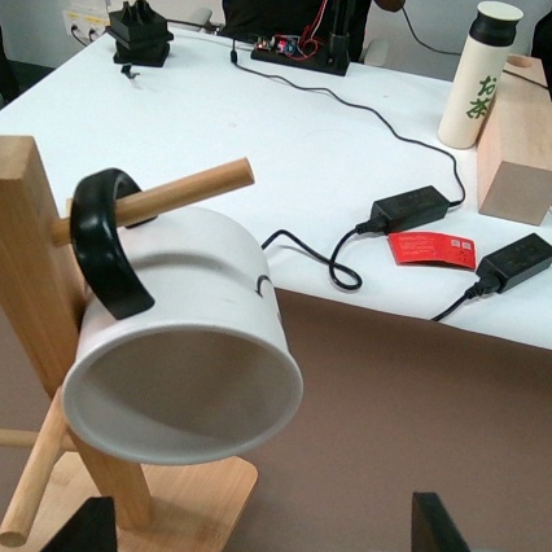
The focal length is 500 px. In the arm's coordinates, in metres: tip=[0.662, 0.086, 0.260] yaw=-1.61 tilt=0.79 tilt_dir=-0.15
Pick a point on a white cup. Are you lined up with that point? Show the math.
White cup: pixel (192, 381)
Where the gripper would land if it went straight down: below the picture
Error right in the picture ≈ -0.037 m
Error up in the picture ≈ 0.079 m
Picture right, in the arm's axes = (cos(yaw), sin(yaw)) = (cos(-1.61), sin(-1.61)) = (-0.039, -0.999)
Picture up, in the arm's axes = (-sin(yaw), cos(yaw)) = (0.999, -0.039)
Move = error right * picture right + error up * picture up = -0.037 * (-0.039, -0.999) + 0.079 * (0.999, -0.039) = (0.080, 0.034) m
New position = tip + move = (0.662, 0.086) + (0.080, 0.034) = (0.742, 0.120) m
Length of the move = sqrt(0.080^2 + 0.034^2) = 0.087 m
Lined up (within 0.02 m)? 0.087 >= 0.02, so no
